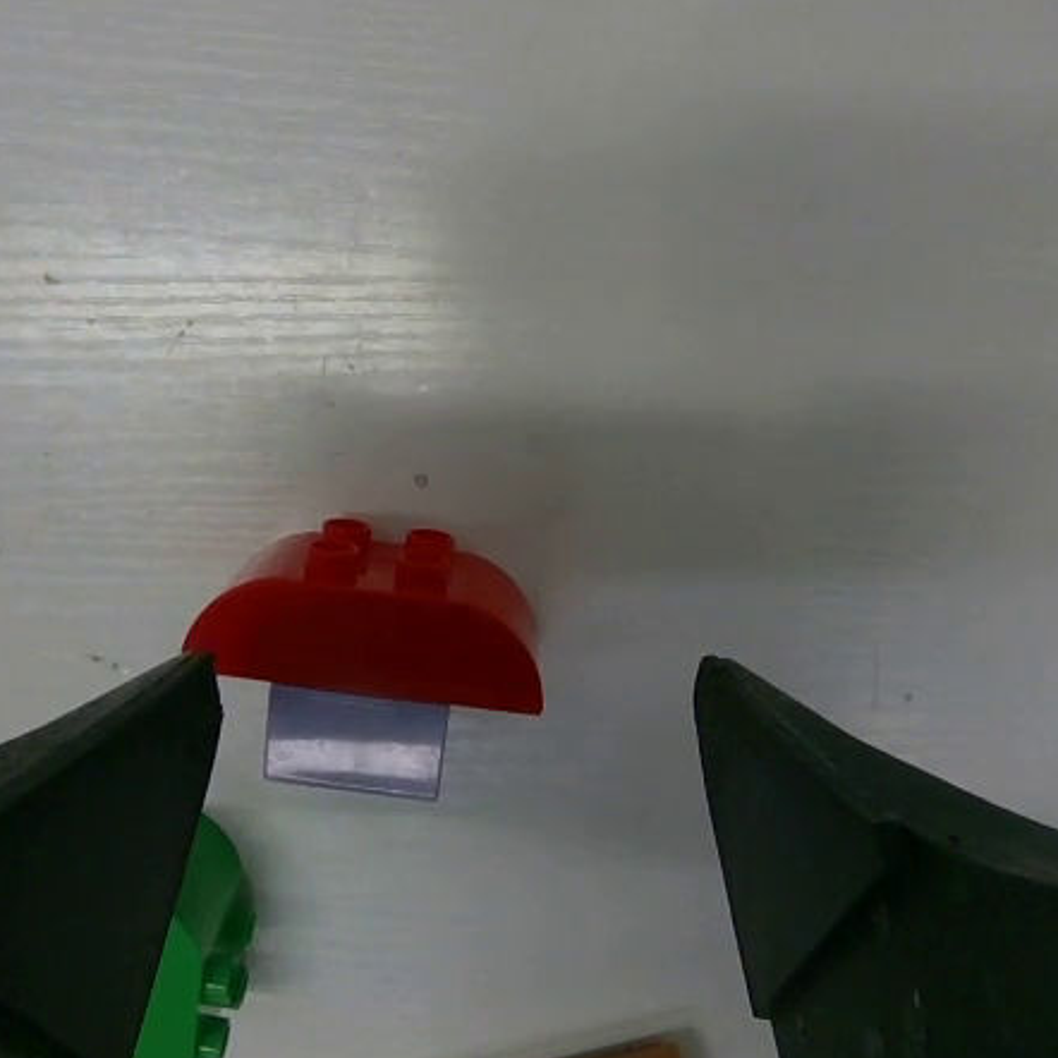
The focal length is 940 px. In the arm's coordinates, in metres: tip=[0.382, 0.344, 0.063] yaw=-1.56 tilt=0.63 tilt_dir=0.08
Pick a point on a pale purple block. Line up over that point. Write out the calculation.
Pale purple block: pixel (357, 740)
Spot straight below the gripper: (459, 657)
Error right in the image ~ -0.018 m
Error up in the image ~ -0.016 m
Image right, in the arm's axes = (cos(yaw), sin(yaw)) = (cos(-1.56), sin(-1.56)) = (0.011, -1.000)
Image up, in the arm's axes = (-sin(yaw), cos(yaw)) = (1.000, 0.011)
Move = error right * image right + error up * image up = -0.018 * (0.011, -1.000) + (-0.016) * (1.000, 0.011) = (-0.016, 0.018) m
New position = tip + move = (0.382, 0.344) + (-0.016, 0.018) = (0.366, 0.362) m
Length of the move = sqrt((-0.016)**2 + 0.018**2) = 0.024 m
Lined up before moving (within 0.02 m)? 0.024 >= 0.02, so no
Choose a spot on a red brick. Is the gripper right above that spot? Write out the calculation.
Red brick: pixel (367, 621)
Spot straight below the gripper: (459, 657)
Error right in the image ~ -0.016 m
Error up in the image ~ 0.006 m
Image right, in the arm's axes = (cos(yaw), sin(yaw)) = (cos(-1.56), sin(-1.56)) = (0.011, -1.000)
Image up, in the arm's axes = (-sin(yaw), cos(yaw)) = (1.000, 0.011)
Move = error right * image right + error up * image up = -0.016 * (0.011, -1.000) + 0.006 * (1.000, 0.011) = (0.006, 0.016) m
New position = tip + move = (0.382, 0.344) + (0.006, 0.016) = (0.388, 0.360) m
Length of the move = sqrt(0.006**2 + 0.016**2) = 0.017 m
Lined up (within 0.02 m)? 0.017 < 0.02, so yes
